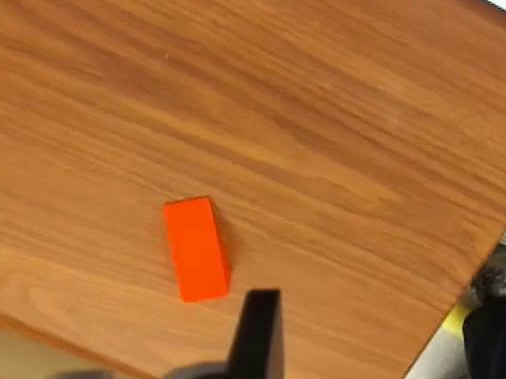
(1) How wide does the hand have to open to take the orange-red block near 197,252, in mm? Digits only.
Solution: 34
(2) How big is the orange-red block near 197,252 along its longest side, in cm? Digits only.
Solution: 6.8
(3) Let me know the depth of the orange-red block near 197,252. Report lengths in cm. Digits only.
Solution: 47.7
